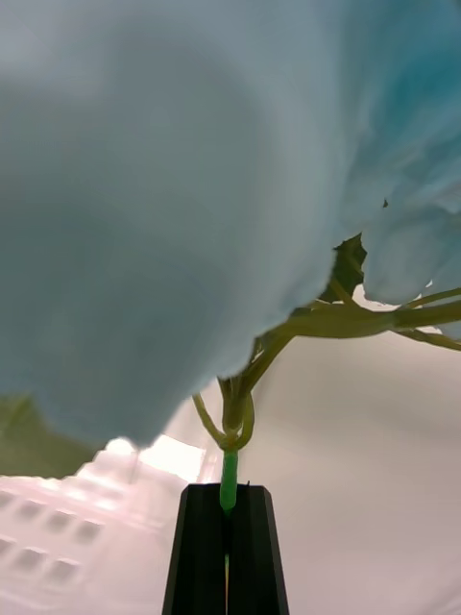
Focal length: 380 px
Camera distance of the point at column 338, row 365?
It's roughly 29.7 cm from the lens.
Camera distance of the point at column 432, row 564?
It's roughly 30.6 cm from the lens.
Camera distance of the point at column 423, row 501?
It's roughly 30.1 cm from the lens.
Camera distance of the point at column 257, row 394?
It's roughly 30.5 cm from the lens.
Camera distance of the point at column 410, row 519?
It's roughly 30.3 cm from the lens.
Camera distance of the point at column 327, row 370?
It's roughly 29.8 cm from the lens.
